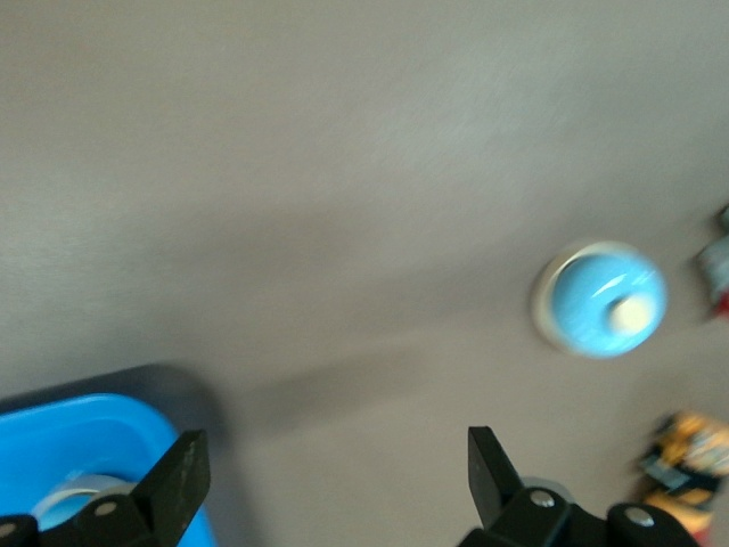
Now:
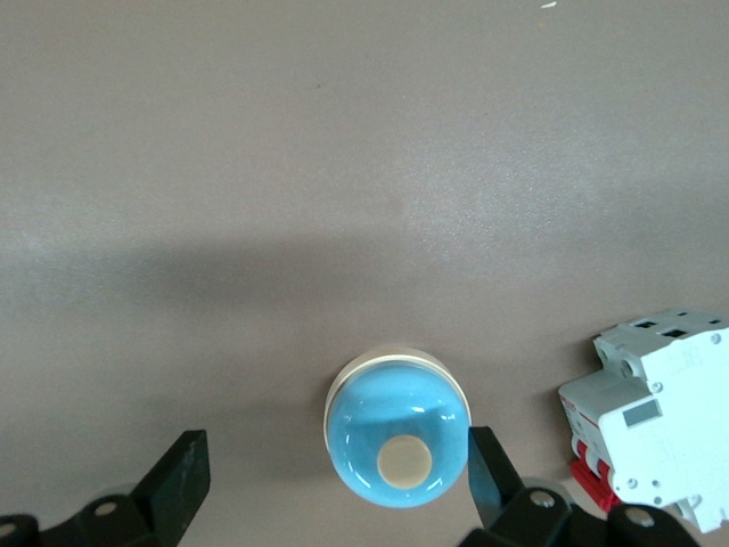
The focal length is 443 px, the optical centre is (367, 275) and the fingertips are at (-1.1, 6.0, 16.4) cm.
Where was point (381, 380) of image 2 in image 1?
[594, 267]
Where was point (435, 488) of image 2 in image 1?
[649, 330]
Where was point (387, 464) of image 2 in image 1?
[622, 319]
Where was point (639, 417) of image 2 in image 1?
out of view
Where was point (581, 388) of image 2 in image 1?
[720, 249]
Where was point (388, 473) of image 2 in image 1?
[624, 325]
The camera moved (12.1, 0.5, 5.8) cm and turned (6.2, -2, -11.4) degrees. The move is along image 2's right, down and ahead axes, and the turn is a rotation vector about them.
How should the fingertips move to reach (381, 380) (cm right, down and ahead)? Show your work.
Match in image 1: (594, 267)
Lens distortion: small
With the camera's turn undone = (594, 267) rotated by (-6.2, 2, 11.4) degrees = (608, 363)
Parallax in x = 608 − 381 = 227 px
Pixels from centre = 608 − 367 = 241 px
Depth = (focal length × move right − pixels from centre × move ahead) / parallax = (443 × 12.1 − 241 × 5.8) / 227 = (5360.3 − 1397.8) / 227 = 3962.5 / 227 = 17.5 cm
Right of the camera = (x − centre x) × depth / focal length = (381 − 367) × 17.5 / 443 = 0.6 cm
Down from the camera = (y − centre y) × depth / focal length = (380 − 275) × 17.5 / 443 = 4.1 cm
From the fingertips = (right, down, depth) − fingertips = (0.6, 4.1, 17.5) − (-1.1, 6.0, 16.4) = (1.7, -1.9, 1.1) cm
If I closed now, would that point be between the fingertips? maybe
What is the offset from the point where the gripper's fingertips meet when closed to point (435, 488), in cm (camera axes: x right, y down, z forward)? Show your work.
Match in image 1: (649, 330)
Lens distortion: small
With the camera's turn undone = (649, 330) rotated by (-6.2, 2, 11.4) degrees = (657, 441)
Parallax in x = 657 − 435 = 222 px
Pixels from centre = 657 − 367 = 290 px
Depth = (focal length × move right − pixels from centre × move ahead) / parallax = (443 × 12.1 − 290 × 5.8) / 222 = (5360.3 − 1682) / 222 = 3678.3 / 222 = 16.6 cm
Right of the camera = (x − centre x) × depth / focal length = (435 − 367) × 16.6 / 443 = 2.5 cm
Down from the camera = (y − centre y) × depth / focal length = (488 − 275) × 16.6 / 443 = 8.0 cm
From the fingertips = (right, down, depth) − fingertips = (2.5, 8.0, 16.6) − (-1.1, 6.0, 16.4) = (3.6, 2.0, 0.2) cm
If I closed now, would that point be between the fingertips? no
